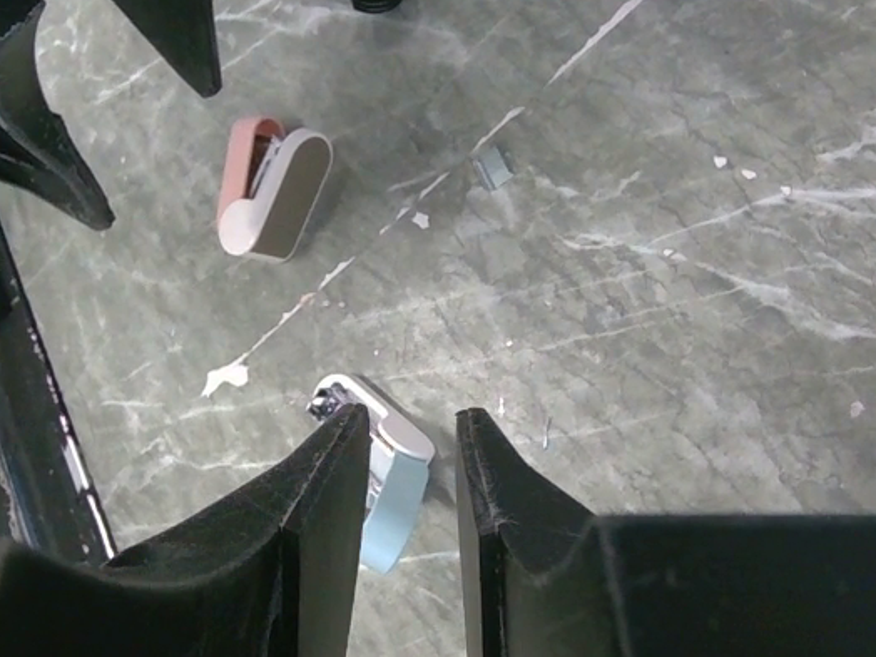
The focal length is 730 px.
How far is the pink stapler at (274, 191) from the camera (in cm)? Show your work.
Real span ~ 4.4 cm
Edge pixels: (223, 181), (316, 199)
Apparent span = sqrt((316 - 223)**2 + (199 - 181)**2) = 95 px
Distance from the camera = focal length * real span / apparent span = 730 * 4.4 / 95 = 33.8 cm
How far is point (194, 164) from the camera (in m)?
0.386
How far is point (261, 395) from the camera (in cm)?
35.4
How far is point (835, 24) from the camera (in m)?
0.236
